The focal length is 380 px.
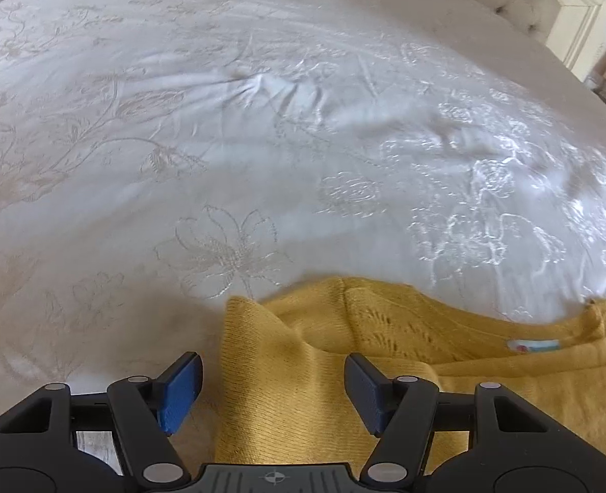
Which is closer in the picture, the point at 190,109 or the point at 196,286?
the point at 196,286

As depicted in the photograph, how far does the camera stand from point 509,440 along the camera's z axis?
2.51 inches

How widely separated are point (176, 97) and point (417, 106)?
0.892 ft

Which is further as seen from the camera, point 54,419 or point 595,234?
point 595,234

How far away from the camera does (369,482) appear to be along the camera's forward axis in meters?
0.06

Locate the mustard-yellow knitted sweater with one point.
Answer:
(388, 368)

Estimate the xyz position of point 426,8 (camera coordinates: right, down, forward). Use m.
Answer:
(0.362, -0.683, 0.889)

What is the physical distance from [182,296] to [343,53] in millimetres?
440

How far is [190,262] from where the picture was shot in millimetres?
189

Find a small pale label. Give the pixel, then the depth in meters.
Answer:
(533,345), 0.213 meters

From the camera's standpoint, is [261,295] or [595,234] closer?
[261,295]

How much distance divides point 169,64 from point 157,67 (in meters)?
0.01

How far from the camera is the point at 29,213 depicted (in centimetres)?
18.6

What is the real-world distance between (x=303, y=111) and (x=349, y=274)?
0.18 meters

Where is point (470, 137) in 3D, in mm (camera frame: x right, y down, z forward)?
(194, -127, 395)

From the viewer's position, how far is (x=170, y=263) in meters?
0.18

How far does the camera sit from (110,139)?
0.24m

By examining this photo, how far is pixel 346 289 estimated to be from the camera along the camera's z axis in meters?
0.19

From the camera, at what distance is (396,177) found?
0.29 m
